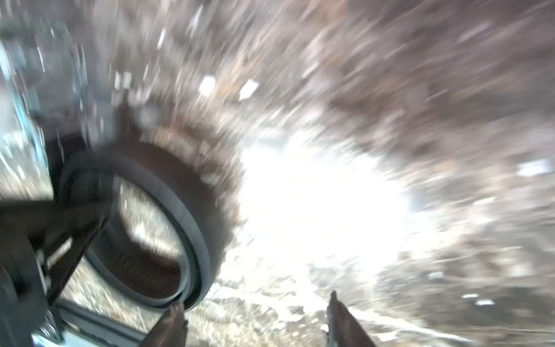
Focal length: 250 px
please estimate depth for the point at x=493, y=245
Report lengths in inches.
6.1 inches.
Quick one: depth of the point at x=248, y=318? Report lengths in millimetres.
226 millimetres.
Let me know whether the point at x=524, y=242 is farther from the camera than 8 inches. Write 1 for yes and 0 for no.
0
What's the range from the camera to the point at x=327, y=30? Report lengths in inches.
5.3 inches.
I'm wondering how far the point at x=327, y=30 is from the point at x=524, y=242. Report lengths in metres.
0.149 metres.
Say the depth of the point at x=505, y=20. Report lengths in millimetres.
120 millimetres.
